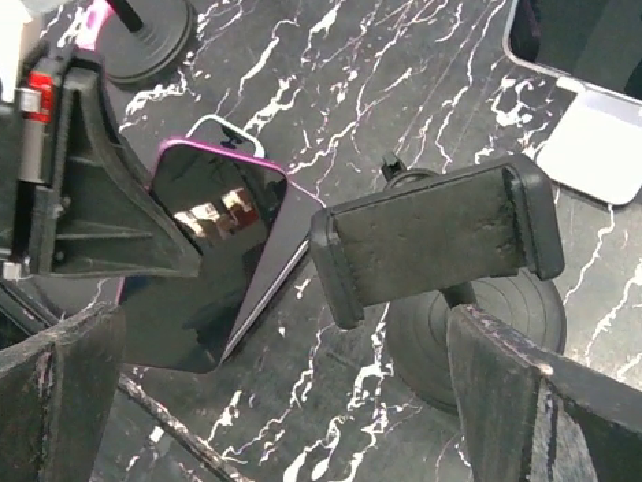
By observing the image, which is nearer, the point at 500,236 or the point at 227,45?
the point at 500,236

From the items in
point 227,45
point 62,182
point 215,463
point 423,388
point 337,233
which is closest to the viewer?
point 337,233

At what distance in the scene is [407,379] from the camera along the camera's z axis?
1.250 feet

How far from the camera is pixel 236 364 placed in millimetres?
433

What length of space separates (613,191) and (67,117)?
12.79 inches

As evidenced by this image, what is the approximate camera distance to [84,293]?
0.506 m

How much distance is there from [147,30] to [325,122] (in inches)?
8.75

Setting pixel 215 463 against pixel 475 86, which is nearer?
pixel 215 463

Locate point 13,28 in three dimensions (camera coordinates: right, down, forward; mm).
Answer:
(-119, -82, 227)

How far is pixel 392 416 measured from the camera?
1.261 feet

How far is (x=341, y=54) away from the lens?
1.662 feet

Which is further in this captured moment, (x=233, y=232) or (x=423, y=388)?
(x=423, y=388)

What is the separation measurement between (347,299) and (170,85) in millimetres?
434

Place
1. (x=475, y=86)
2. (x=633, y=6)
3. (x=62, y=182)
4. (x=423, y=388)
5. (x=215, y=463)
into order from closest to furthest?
(x=62, y=182), (x=633, y=6), (x=423, y=388), (x=215, y=463), (x=475, y=86)

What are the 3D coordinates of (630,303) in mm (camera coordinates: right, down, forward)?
(189, 38, 362)

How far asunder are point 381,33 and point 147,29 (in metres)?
0.235

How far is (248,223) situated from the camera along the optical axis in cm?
33.0

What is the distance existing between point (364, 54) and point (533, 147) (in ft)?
0.541

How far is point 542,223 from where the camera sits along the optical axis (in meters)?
0.175

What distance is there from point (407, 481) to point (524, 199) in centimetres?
25.1

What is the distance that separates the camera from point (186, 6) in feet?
1.883

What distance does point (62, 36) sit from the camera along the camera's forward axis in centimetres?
64.2

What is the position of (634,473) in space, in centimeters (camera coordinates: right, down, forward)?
(3.5, 2.6, 6.6)
